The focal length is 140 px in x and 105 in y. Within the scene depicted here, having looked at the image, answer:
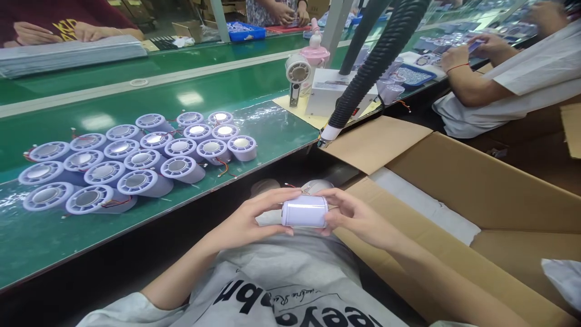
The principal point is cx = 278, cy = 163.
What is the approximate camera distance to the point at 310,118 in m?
0.424

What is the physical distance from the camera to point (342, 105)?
0.203 metres

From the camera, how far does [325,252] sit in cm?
36.8

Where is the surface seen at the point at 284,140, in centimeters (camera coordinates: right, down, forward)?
(1.5, -8.0, 36.9)

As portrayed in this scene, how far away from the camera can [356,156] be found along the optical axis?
38.5 cm

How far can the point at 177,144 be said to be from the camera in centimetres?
28.6

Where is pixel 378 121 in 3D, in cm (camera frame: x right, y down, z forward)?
(35.2, -19.8, 50.0)

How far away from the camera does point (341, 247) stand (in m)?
0.375

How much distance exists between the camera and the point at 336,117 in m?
0.220

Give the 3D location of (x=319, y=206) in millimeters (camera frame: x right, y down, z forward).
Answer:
(54, 73, 184)

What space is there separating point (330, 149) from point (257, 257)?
0.393m

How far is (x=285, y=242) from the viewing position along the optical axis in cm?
38.1

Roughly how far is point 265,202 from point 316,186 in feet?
1.232

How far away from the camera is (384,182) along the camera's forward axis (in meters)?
0.651

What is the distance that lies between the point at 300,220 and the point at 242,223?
0.075 m

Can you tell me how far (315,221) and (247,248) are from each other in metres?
0.268
